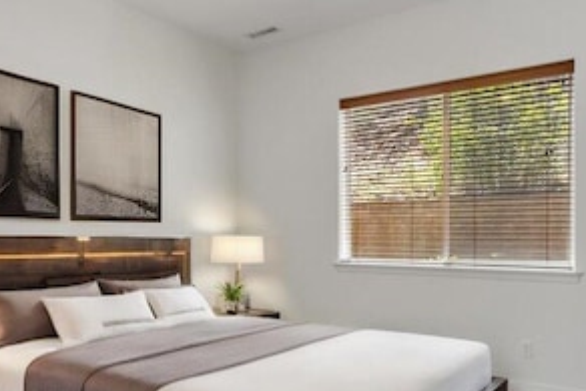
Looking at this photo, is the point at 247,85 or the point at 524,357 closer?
the point at 524,357

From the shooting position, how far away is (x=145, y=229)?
4.64 meters

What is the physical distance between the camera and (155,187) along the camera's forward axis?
473 centimetres

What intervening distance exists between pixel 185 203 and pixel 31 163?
1613 mm

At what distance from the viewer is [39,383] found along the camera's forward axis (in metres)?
2.52

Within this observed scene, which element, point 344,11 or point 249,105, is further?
point 249,105

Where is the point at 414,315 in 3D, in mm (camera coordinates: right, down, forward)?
(984, 1013, 4672)

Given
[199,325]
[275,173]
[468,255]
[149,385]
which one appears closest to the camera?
[149,385]

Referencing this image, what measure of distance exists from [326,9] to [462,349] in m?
2.98

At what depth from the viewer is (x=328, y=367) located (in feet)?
8.37

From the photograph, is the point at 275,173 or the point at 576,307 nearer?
the point at 576,307

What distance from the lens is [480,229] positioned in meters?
4.49

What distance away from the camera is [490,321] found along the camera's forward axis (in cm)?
437

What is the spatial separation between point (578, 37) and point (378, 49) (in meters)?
1.49

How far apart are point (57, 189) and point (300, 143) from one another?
233 centimetres

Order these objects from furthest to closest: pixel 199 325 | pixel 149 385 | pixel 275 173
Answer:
1. pixel 275 173
2. pixel 199 325
3. pixel 149 385

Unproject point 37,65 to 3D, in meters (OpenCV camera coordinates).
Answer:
(-1.77, -0.89, 3.81)

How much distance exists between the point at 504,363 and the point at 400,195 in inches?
61.3

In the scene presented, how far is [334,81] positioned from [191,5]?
1.42 metres

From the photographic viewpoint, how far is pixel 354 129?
5.15 metres

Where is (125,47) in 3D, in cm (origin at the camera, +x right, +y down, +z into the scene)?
(-137, -118, 454)

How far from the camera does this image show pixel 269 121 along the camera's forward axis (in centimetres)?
558

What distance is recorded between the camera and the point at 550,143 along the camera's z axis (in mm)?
4280
